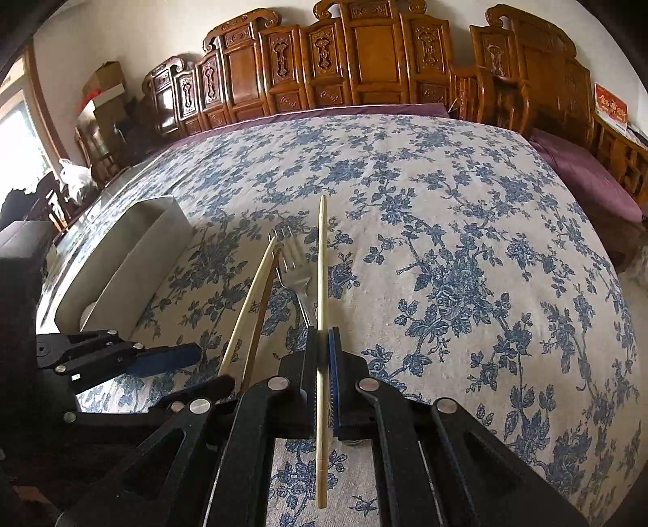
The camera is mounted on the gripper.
> Tell me the depth offset from the tray near (134, 251) to the point at (337, 166). In metres, please. Round it. Just the number.
0.13
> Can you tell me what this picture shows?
A black robot gripper holds a chopstick-like stick upright over a table with a blue-and-white floral cloth, near a fork, other sticks and a pale open box, with carved wooden seating behind.
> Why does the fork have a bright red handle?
It's not red; the fork is silver-coloured metal.
> From the tray near (134, 251), how far is the point at (414, 385) (metres)? Round it. Just the number.
0.26
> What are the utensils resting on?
A table covered with a floral cloth
